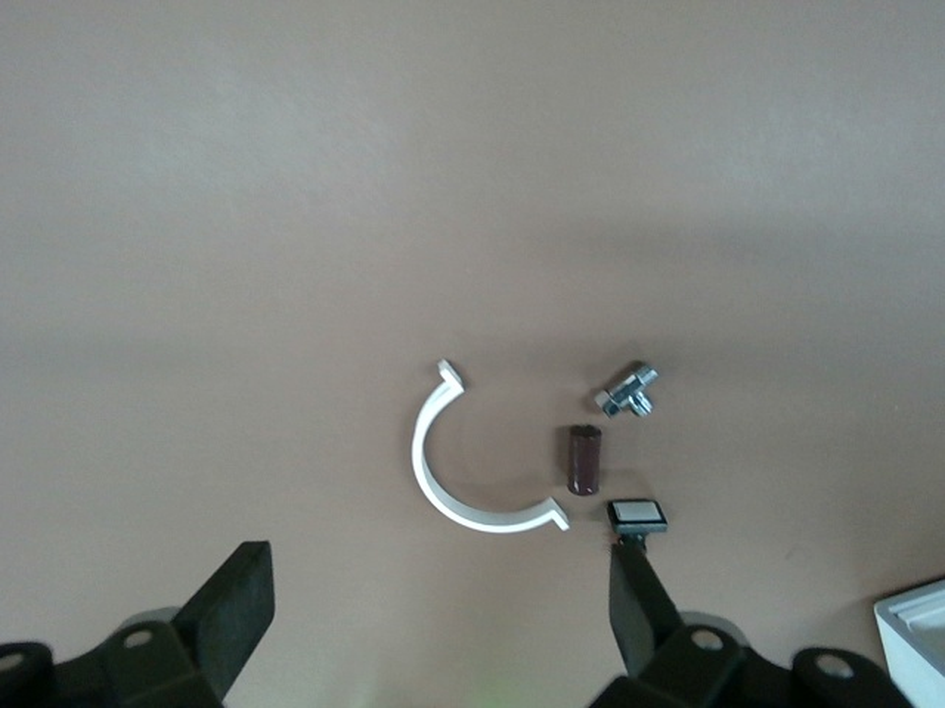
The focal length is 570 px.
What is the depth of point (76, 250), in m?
0.480
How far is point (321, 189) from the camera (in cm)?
47.1
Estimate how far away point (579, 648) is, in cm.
61.5
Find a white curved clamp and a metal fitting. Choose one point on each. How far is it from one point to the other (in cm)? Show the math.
White curved clamp: pixel (526, 519), depth ≈ 55.2 cm
Metal fitting: pixel (628, 397), depth ≈ 51.4 cm
Gap in the image plane ≈ 14.9 cm
Depth gap = 55.2 - 51.4 = 3.8 cm
Total distance = sqrt(gap in the image plane^2 + depth gap^2) = sqrt(14.9^2 + 3.8^2) = 15.4 cm
